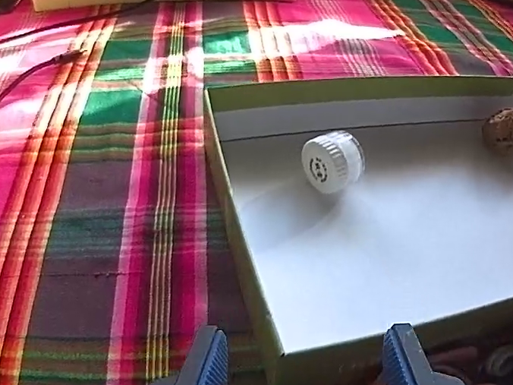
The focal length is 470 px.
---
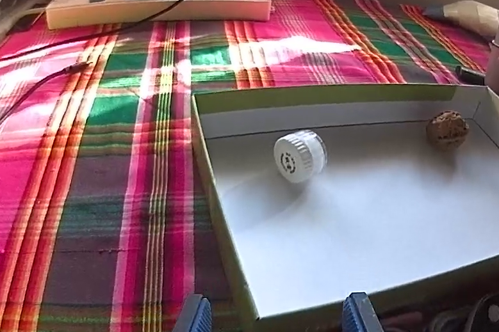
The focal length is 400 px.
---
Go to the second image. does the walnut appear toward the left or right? right
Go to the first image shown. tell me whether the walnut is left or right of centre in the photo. right
